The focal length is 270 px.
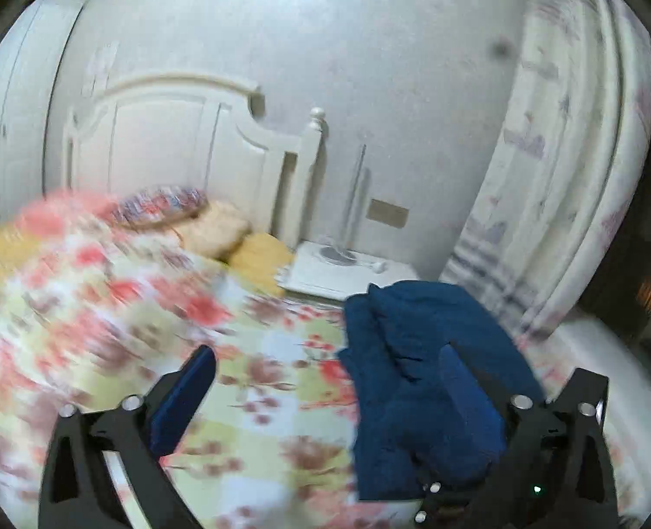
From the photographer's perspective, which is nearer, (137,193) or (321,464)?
(321,464)

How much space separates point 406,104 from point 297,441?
117.3 cm

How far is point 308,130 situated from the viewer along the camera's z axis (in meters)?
0.950

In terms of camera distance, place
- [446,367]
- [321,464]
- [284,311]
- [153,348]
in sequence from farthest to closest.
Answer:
[284,311] → [153,348] → [321,464] → [446,367]

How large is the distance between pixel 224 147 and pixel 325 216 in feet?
1.753

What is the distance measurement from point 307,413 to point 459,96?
126.6cm

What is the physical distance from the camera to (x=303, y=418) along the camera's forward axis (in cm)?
26.8

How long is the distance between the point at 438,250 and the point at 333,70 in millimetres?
948

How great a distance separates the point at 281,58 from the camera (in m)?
0.871

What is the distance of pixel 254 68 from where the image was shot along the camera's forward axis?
88.8 centimetres

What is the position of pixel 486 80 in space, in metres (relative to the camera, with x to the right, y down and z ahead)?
(0.739, -0.856, 0.840)

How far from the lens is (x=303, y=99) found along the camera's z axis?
950mm

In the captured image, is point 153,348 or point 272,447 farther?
point 153,348

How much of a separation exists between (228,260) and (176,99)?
797 millimetres

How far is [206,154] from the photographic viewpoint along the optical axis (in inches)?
39.66

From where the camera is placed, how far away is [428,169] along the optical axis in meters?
1.050

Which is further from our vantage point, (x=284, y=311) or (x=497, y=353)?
(x=284, y=311)

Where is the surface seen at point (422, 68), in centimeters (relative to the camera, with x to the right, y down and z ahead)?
(41.5, -84.4, 86.1)

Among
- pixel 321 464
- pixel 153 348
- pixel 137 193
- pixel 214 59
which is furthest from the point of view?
pixel 137 193

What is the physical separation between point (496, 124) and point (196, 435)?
1440mm

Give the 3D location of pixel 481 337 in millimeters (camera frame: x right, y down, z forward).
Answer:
(204, 95, 297)

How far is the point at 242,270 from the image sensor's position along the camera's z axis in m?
0.872

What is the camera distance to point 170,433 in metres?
0.063
